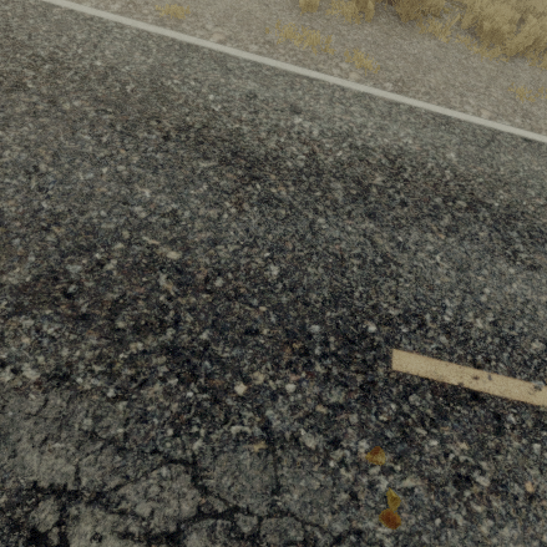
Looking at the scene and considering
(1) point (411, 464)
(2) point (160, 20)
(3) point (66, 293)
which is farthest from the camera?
(2) point (160, 20)

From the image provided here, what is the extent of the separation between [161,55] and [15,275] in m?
3.19

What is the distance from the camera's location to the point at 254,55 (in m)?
5.10

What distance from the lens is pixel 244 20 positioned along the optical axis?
5696 millimetres

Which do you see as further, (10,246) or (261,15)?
(261,15)

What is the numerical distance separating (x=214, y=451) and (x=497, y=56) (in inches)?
286

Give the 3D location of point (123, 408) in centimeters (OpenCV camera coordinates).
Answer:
(-103, 92, 290)

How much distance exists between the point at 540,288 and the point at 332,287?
2.15 m

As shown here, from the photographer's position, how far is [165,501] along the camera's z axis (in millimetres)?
2701

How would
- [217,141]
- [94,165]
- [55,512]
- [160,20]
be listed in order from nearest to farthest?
[55,512] → [94,165] → [217,141] → [160,20]

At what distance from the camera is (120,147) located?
394cm

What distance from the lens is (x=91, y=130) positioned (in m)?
4.00

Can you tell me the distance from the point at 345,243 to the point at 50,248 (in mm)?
2556

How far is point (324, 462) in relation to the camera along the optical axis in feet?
9.56

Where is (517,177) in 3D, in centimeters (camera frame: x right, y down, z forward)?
(299, -118, 465)

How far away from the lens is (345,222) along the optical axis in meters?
3.91

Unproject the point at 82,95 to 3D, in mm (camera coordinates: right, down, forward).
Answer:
(-2032, -1920, 4222)

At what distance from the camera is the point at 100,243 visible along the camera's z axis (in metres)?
3.43

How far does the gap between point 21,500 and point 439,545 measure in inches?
106

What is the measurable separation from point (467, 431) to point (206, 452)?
1.99 m

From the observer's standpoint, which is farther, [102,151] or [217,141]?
[217,141]

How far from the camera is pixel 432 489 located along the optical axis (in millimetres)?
2932

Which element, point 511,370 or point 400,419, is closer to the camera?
point 400,419
